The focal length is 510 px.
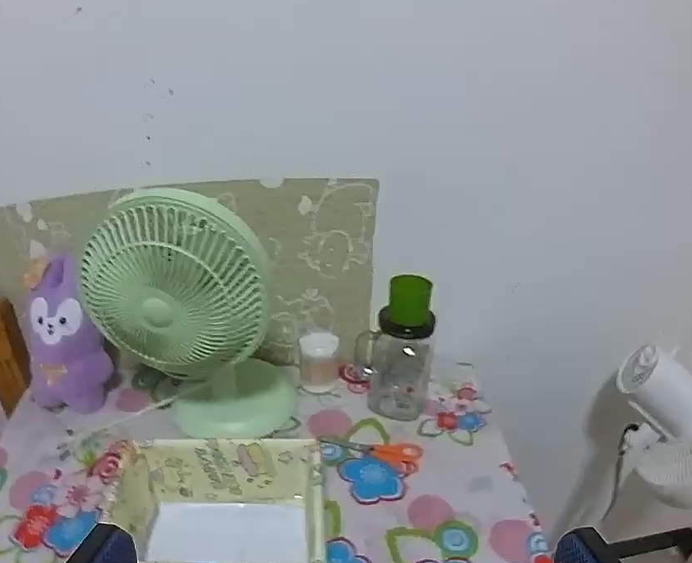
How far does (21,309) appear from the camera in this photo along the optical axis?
27.34 inches

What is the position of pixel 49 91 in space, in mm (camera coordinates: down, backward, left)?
(-276, -570, 389)

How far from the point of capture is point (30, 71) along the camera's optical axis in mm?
552

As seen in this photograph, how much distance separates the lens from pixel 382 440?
0.62 m

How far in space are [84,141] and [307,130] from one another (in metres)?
0.30

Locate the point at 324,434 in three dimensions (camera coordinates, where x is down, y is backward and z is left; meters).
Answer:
(0.194, -0.629, 0.028)

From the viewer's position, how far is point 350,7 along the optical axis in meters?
0.57

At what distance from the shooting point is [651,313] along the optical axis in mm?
800

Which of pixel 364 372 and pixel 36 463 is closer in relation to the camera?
pixel 36 463

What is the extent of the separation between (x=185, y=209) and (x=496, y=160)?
1.405 ft

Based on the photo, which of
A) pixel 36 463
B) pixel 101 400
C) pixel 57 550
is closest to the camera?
pixel 57 550

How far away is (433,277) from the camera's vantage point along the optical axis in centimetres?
74.3

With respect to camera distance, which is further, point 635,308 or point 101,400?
point 635,308

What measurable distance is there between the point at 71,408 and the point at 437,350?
22.54 inches

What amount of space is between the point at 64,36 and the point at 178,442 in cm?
53.8

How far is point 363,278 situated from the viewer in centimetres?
73.4

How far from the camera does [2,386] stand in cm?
69.8

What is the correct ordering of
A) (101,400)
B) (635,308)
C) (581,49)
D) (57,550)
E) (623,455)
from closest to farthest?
1. (57,550)
2. (581,49)
3. (101,400)
4. (623,455)
5. (635,308)

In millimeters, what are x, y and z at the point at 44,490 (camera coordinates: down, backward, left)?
(240, -511, 378)

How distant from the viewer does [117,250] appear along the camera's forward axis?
455 millimetres

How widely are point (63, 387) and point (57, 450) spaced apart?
93 millimetres

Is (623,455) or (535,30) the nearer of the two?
(535,30)

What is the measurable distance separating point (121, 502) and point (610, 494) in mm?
790
